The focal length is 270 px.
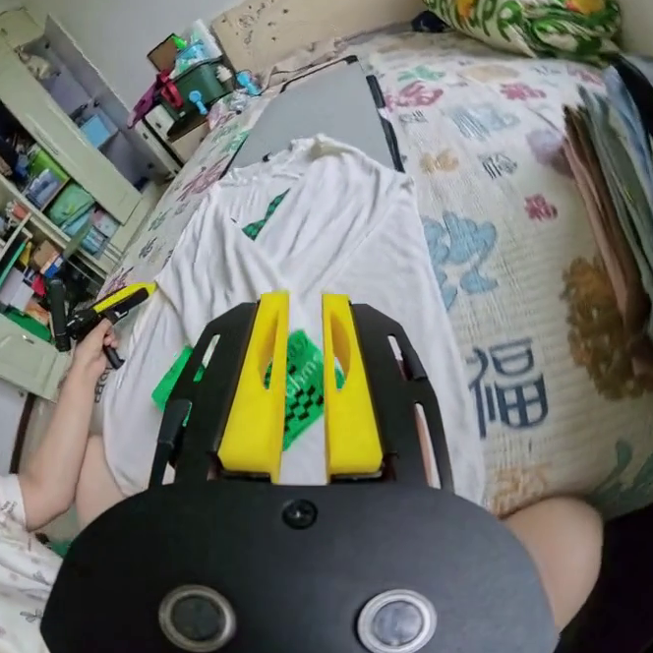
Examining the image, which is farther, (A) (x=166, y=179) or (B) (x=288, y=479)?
(A) (x=166, y=179)

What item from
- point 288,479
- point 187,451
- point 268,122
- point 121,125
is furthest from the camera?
point 121,125

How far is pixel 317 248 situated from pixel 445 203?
9.18 inches

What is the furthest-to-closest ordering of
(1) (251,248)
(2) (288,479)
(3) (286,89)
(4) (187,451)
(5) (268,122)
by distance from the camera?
(3) (286,89) → (5) (268,122) → (1) (251,248) → (2) (288,479) → (4) (187,451)

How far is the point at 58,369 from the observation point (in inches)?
71.28

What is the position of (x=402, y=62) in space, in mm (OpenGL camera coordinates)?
(377, 1144, -846)

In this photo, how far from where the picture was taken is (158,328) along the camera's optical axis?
0.53 m

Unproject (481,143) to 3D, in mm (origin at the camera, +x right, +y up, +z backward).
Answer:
(336, 369, -449)

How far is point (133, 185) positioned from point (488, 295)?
3.85m

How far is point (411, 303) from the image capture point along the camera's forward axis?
0.35 meters

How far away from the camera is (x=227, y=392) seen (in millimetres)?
75

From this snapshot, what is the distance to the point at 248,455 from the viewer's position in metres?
0.06

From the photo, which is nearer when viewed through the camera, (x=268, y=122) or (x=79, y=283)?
(x=268, y=122)

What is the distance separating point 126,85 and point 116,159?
0.92m

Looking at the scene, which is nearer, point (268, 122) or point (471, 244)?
point (471, 244)

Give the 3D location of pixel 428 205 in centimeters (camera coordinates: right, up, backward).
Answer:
(17.8, 20.3, -42.8)

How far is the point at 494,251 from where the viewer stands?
34.9 centimetres

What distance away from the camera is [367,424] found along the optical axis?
71 millimetres

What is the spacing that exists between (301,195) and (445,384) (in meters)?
0.44

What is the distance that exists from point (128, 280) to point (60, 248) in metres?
2.16

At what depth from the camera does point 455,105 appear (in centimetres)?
54.4

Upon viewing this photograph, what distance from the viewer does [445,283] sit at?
358mm

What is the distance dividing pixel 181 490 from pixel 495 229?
1.508 ft
